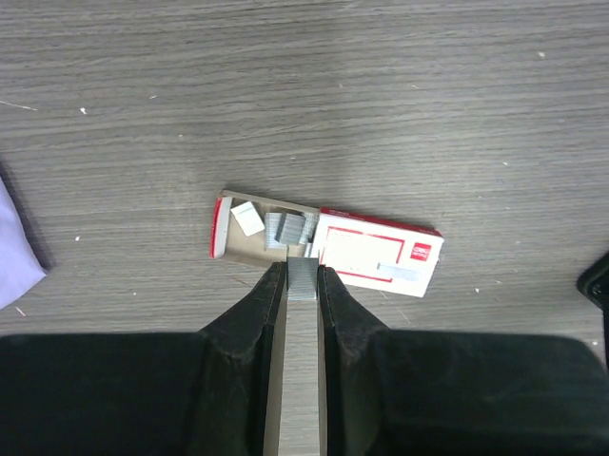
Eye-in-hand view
the spot at pixel column 334, row 124 z distance from camera: 18.9 cm
the spot at pixel column 295, row 353 z distance from camera: 24.6 cm
the spot at pixel column 137, row 206 z distance from camera: 20.5 cm
the spot at pixel column 368, row 110 z distance from camera: 18.6 cm
the spot at pixel column 84, row 240 z distance from camera: 21.4 cm
the spot at pixel column 536, row 140 z distance from camera: 19.2 cm
the spot at pixel column 4, row 256 range from camera: 20.2 cm
dist the spot at pixel column 368, row 110 to the spot at pixel column 137, row 206: 13.4 cm
